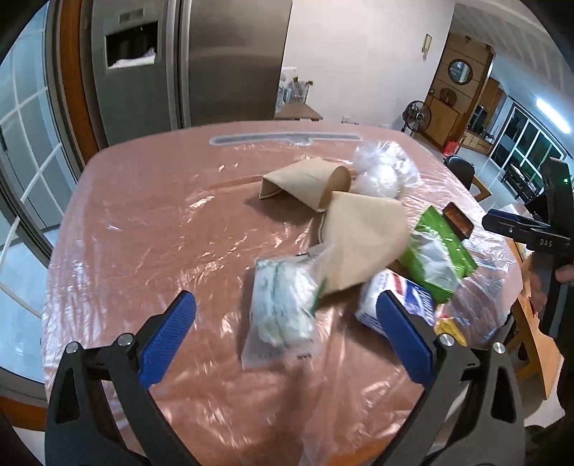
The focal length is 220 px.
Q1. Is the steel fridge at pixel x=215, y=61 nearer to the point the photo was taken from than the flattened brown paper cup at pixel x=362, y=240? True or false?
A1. False.

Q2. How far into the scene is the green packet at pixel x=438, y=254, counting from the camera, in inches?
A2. Looks like 6.5 inches.

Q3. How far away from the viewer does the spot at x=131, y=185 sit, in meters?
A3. Close to 0.212 meters.

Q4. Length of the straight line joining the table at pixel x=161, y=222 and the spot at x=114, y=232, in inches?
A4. Roughly 2.1 inches in a straight line.

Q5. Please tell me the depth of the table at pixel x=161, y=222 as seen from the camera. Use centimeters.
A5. About 18.6 centimeters.

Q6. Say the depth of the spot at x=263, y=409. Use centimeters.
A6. Depth: 10.7 centimeters.

